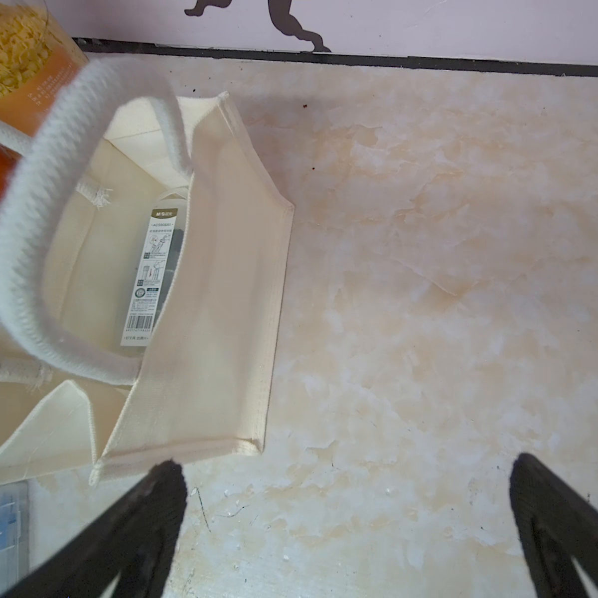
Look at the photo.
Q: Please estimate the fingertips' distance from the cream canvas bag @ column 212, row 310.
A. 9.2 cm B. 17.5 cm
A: B. 17.5 cm
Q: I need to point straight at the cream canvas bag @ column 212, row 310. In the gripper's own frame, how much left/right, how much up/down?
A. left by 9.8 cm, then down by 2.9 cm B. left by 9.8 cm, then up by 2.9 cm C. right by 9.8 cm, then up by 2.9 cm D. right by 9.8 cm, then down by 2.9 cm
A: A. left by 9.8 cm, then down by 2.9 cm
